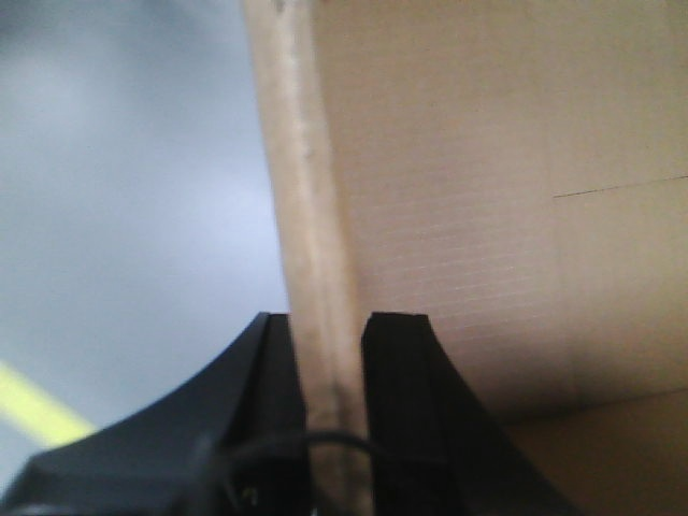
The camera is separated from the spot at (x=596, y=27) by 30 cm.
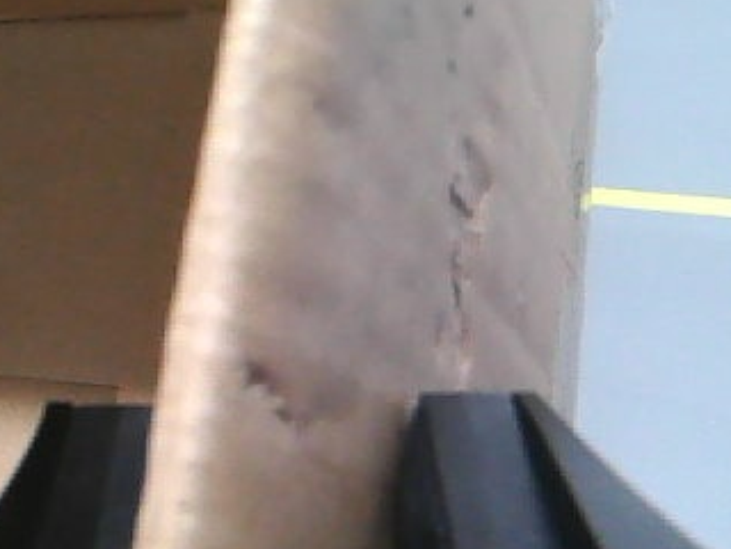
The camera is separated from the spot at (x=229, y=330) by 8 cm.
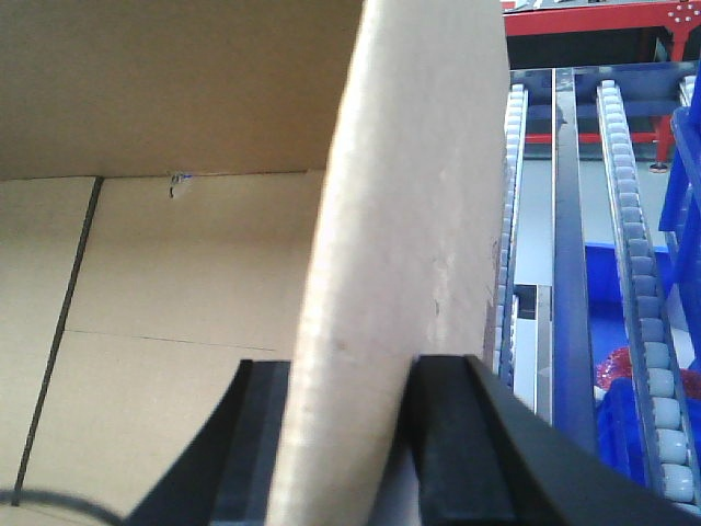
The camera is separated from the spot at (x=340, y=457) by 8 cm.
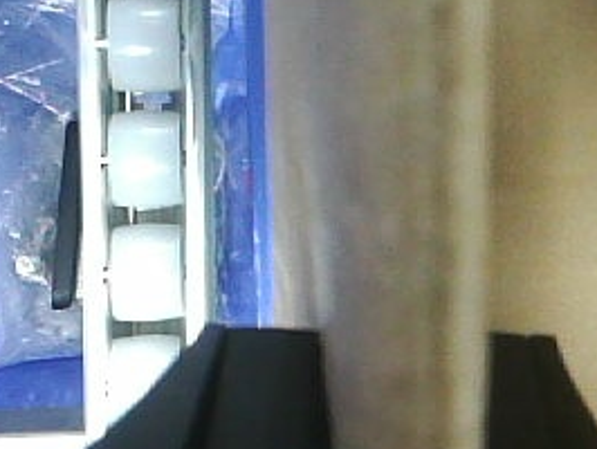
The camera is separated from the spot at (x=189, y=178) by 37 cm.
